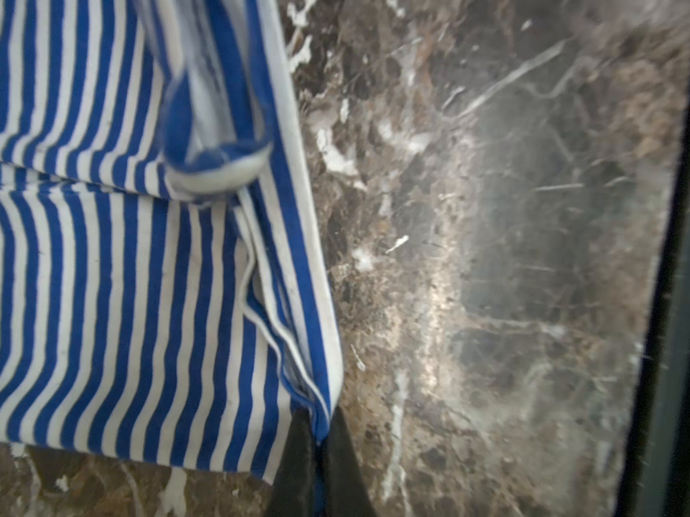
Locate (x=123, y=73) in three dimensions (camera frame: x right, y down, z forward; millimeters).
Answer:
(-79, -62, 96)

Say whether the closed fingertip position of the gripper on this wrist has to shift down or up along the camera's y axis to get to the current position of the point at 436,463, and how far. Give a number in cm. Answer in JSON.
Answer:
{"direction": "down", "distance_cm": 2.2}

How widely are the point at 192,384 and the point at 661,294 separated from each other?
6.74 inches

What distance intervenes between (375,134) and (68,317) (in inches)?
5.07

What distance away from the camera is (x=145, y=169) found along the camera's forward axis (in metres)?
0.095

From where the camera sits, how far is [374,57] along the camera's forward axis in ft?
0.347

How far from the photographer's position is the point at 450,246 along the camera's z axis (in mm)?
110

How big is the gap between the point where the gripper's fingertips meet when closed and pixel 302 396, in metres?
0.009

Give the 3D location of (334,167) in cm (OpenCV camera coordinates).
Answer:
(-0.4, -3.1, 10.6)

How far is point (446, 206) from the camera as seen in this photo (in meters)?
0.109

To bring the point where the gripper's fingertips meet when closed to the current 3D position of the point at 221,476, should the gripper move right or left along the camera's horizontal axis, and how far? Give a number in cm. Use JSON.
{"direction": "left", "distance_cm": 3.9}

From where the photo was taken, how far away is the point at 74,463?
104 millimetres

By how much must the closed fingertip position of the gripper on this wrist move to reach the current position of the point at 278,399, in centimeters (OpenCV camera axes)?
(-1.5, -0.3, 0.7)

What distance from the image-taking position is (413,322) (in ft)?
0.361

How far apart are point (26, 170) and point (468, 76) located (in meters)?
0.163

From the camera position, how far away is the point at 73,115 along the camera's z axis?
0.096 meters

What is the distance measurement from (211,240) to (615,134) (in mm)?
147

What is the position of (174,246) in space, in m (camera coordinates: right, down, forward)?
(-0.062, -0.004, 0.099)

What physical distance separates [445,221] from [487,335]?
0.042 meters

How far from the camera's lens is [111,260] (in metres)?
0.097

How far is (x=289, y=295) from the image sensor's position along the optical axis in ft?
0.312

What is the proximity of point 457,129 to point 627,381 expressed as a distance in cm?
10.5
